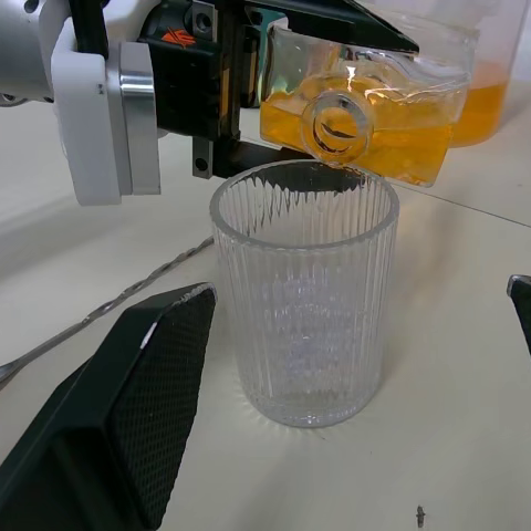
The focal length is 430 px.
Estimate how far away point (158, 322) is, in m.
0.072
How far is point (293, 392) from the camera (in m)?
0.179
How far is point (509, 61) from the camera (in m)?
0.423
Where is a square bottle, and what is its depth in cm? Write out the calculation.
Location: (376, 104)
Opposite edges: (269, 62), (461, 111)
Apparent span = √((461 - 269)² + (111 - 62)²) = 198 px
Actual span ≈ 8.5 cm
Depth = focal length · actual span / apparent span = 430 · 8.5 / 198 = 18.5 cm
